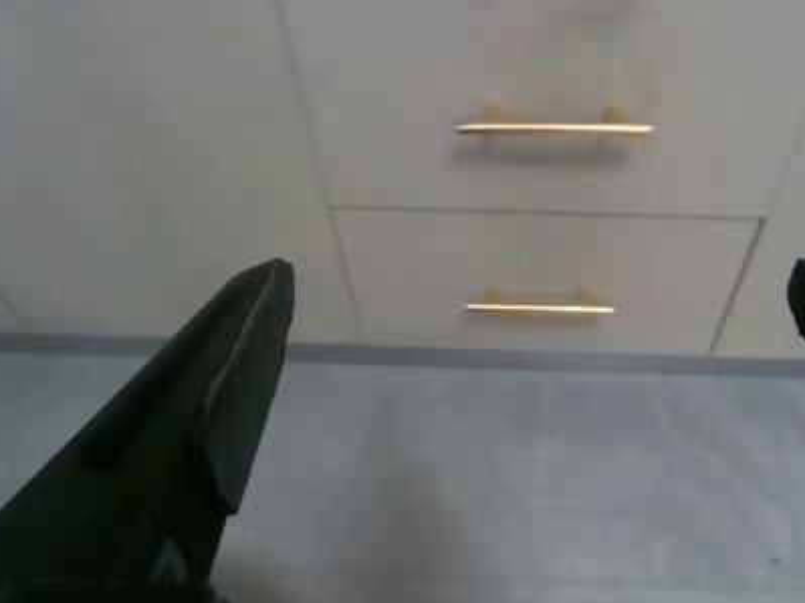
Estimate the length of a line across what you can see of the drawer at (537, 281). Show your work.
Real size ~ 40.9 cm
Edges: (352, 276), (733, 288)
Size in the image = sqrt((733 - 352)**2 + (288 - 276)**2) = 381 px
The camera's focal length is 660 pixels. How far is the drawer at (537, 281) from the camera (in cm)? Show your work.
Distance from the camera = focal length * real size / size in the image = 660 * 40.9 / 381 = 70.9 cm
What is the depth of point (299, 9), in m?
0.48
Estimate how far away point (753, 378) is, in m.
0.84
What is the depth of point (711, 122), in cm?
54.8
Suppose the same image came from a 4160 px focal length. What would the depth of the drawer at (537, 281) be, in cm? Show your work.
Distance from the camera = focal length * real size / size in the image = 4160 * 40.9 / 381 = 446.6 cm
